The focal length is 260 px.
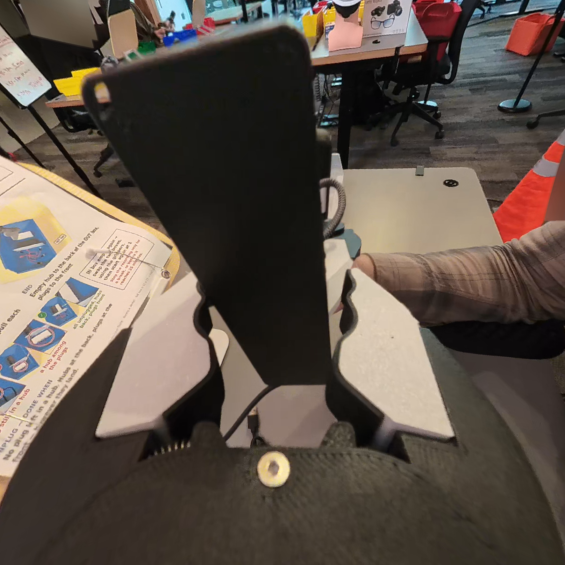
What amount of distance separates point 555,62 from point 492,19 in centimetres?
233.5

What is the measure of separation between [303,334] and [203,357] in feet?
0.183

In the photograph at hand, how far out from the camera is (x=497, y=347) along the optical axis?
38.8 cm

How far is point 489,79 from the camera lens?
9.491 feet

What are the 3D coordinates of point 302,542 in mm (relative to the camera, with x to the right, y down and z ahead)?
(3, 41, 39)

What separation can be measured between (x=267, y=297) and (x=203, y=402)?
4.5 cm

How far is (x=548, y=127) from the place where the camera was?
2145 millimetres

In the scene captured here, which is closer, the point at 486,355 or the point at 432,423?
the point at 432,423

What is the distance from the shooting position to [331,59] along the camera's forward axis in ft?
4.645

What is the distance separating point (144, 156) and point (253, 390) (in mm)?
398

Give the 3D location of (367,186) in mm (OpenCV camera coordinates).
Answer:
(226, -256, 709)

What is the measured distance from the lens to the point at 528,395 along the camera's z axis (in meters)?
0.358

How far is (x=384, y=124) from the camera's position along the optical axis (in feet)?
8.358

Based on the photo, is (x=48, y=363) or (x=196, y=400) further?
(x=48, y=363)

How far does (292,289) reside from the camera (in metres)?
0.097

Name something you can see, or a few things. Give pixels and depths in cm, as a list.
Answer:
- grey table (416, 210): 62.2 cm
- orange cone (532, 197): 118.6 cm
- long black USB hub (221, 200): 7.1 cm

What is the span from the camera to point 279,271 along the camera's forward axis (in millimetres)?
91
